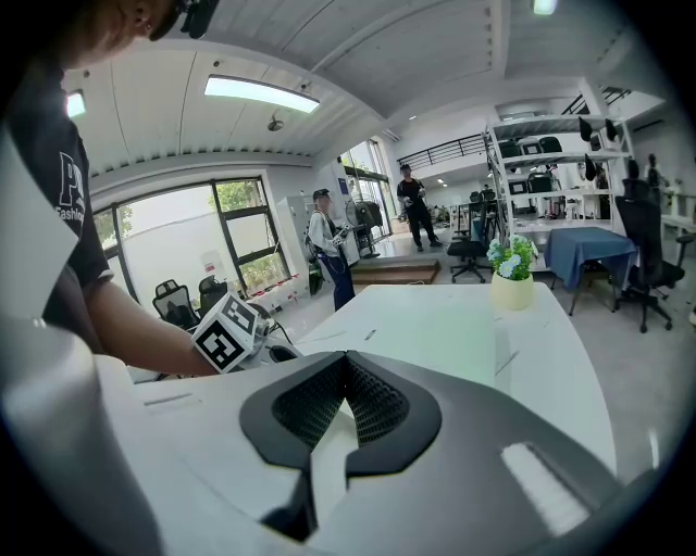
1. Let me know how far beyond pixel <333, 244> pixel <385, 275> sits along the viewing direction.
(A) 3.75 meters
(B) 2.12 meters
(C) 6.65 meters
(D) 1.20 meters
D
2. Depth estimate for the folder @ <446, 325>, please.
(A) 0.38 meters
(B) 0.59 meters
A
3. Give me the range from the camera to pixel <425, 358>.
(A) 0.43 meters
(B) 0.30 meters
B
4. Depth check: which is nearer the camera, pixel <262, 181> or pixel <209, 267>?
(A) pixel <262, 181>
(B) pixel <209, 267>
B
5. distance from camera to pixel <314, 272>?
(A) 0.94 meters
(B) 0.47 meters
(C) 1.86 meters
C
